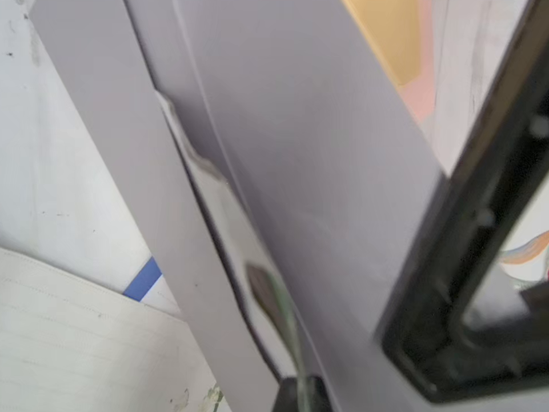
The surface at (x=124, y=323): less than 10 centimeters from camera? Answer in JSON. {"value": false}
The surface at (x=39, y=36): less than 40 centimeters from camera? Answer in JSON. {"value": true}
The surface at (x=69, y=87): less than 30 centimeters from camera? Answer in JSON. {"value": true}
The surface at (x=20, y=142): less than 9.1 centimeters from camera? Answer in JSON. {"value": false}
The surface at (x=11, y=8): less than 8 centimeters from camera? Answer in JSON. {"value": false}
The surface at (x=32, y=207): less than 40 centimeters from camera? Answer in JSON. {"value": true}
